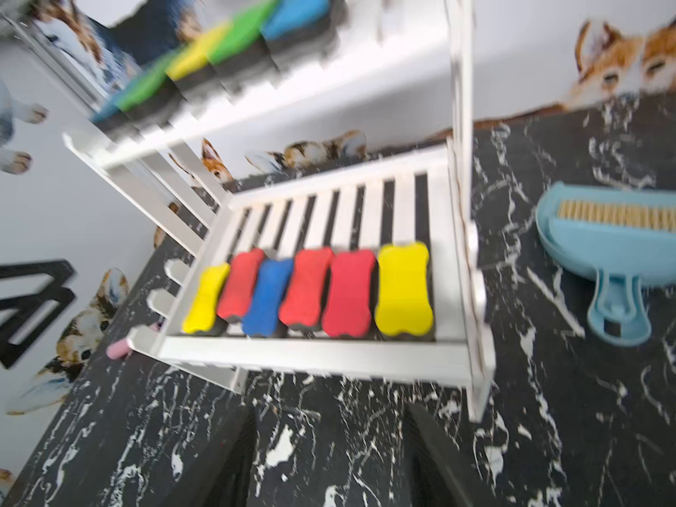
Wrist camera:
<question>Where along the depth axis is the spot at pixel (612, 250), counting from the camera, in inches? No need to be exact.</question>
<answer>12 inches.</answer>
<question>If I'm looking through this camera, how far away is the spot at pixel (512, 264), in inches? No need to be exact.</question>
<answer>14 inches.</answer>
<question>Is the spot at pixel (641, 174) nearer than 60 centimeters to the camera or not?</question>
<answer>Yes.</answer>
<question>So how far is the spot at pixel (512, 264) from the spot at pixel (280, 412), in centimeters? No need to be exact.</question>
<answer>33 centimeters.</answer>
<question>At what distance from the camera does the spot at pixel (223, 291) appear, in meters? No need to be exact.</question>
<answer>0.27 meters.</answer>
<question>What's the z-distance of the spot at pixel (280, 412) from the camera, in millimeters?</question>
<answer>343 millimeters.</answer>
